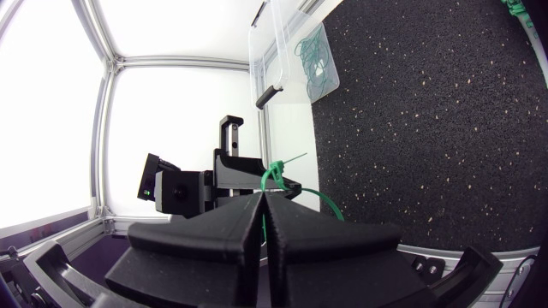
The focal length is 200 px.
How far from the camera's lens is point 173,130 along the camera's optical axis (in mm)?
769

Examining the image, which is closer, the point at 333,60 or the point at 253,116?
the point at 333,60

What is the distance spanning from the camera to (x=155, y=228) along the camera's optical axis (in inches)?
1.53

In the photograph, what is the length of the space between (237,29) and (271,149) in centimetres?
53.6

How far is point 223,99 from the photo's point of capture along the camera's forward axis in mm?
878

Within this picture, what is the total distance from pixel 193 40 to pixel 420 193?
901 millimetres

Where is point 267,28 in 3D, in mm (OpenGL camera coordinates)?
(5, 365, -537)

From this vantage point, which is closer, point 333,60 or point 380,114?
point 380,114

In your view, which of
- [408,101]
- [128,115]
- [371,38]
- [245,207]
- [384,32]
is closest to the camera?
[245,207]

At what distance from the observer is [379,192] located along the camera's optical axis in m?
0.34

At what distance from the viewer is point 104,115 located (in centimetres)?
62.3

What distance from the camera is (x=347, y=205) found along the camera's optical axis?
424mm

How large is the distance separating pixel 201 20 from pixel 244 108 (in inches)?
17.92

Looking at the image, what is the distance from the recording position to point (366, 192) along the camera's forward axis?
372 mm

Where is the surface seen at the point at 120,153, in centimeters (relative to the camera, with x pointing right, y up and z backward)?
(-61.8, -3.9, -65.9)

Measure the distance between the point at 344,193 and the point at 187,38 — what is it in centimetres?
80.3

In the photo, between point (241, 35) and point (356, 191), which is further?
point (241, 35)

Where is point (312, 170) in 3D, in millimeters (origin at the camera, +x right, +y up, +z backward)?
(141, -81, -581)

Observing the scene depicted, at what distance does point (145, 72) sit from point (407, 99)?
3.227ft

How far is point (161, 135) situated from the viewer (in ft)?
2.44

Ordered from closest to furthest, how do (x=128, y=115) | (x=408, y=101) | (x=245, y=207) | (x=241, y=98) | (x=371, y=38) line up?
(x=245, y=207) → (x=408, y=101) → (x=371, y=38) → (x=128, y=115) → (x=241, y=98)

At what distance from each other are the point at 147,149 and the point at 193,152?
0.20m

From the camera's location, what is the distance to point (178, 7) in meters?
0.49
